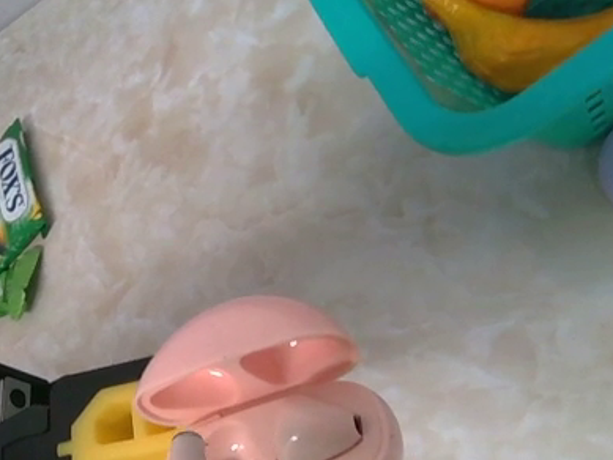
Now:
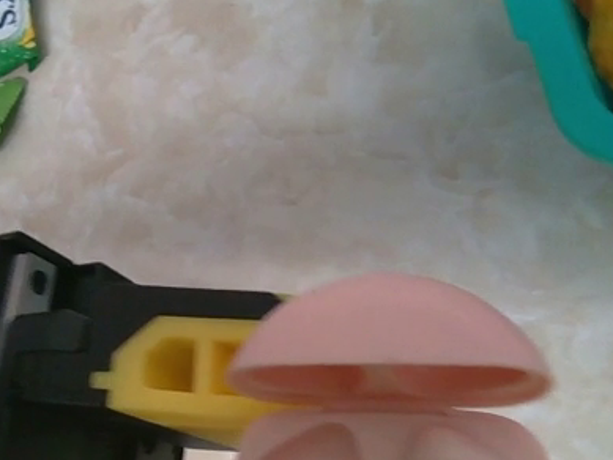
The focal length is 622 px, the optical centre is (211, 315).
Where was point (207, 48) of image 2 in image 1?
[172, 172]
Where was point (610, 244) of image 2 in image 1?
[562, 229]
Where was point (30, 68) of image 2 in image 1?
[43, 235]
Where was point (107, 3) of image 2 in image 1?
[92, 163]
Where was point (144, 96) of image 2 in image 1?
[132, 229]
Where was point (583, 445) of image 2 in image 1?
[601, 439]
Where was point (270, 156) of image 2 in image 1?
[241, 247]
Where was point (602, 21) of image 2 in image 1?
[460, 36]
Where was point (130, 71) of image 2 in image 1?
[117, 212]
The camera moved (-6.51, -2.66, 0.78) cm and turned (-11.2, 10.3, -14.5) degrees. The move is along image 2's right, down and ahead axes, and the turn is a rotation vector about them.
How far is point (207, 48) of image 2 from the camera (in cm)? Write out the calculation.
Match in image 1: (172, 172)
Lens distortion: small
Without the rotation = (172, 172) rotated by (11.2, -10.3, 14.5) degrees = (109, 11)
Shift in x = 109 - 207 = -98 px
Pixels from centre = 109 - 211 = -102 px
Depth = (focal length × move right - pixels from centre × move ahead) / shift = (622 × (-6.51) - (-102) × 0.78) / (-98) = (-4049.22 - (-79.56)) / (-98) = -3969.66 / (-98) = 40.5 cm
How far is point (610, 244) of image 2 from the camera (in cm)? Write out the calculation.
Match in image 1: (562, 229)
Lens distortion: small
Without the rotation = (562, 229) rotated by (11.2, -10.3, 14.5) degrees = (460, 188)
Shift in x = 460 - 610 = -150 px
Pixels from centre = 460 - 211 = 249 px
Depth = (focal length × move right - pixels from centre × move ahead) / shift = (622 × (-6.51) - 249 × 0.78) / (-150) = (-4049.22 - 194.22) / (-150) = -4243.44 / (-150) = 28.3 cm
